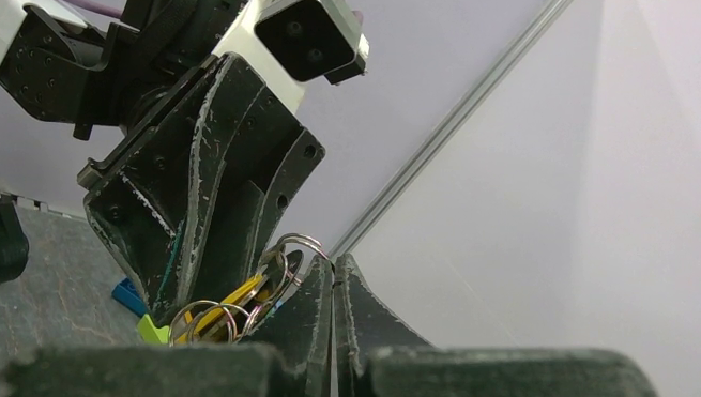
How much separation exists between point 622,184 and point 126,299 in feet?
2.589

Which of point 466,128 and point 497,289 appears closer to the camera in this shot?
point 497,289

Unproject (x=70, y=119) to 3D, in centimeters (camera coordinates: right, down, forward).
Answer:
(-17.5, -4.9, 28.4)

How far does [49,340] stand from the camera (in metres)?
0.489

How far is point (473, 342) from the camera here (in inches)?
33.88

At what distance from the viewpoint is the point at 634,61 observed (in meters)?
0.834

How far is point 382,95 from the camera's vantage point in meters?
0.907

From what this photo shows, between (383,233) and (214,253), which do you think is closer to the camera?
(214,253)

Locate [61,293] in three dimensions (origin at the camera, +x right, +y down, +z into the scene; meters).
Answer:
(-0.353, 0.116, 0.549)

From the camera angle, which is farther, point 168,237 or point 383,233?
point 383,233

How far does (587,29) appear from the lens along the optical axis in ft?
2.985

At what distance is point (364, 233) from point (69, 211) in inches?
24.19

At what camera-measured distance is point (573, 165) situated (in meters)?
0.846

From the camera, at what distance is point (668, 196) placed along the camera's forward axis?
29.01 inches

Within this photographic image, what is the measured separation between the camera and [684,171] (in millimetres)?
733

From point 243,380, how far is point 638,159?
35.25 inches

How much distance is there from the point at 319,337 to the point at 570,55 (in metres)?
0.988

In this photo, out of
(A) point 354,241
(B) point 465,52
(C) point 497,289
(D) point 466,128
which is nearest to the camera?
(C) point 497,289

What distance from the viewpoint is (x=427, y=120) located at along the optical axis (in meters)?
1.002

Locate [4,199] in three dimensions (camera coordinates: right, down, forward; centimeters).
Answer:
(-30.7, 0.1, 39.9)

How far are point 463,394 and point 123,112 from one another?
31.1cm

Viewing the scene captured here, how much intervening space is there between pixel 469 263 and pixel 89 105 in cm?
76.7

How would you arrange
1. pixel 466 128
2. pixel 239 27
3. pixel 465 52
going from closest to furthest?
pixel 239 27 → pixel 465 52 → pixel 466 128
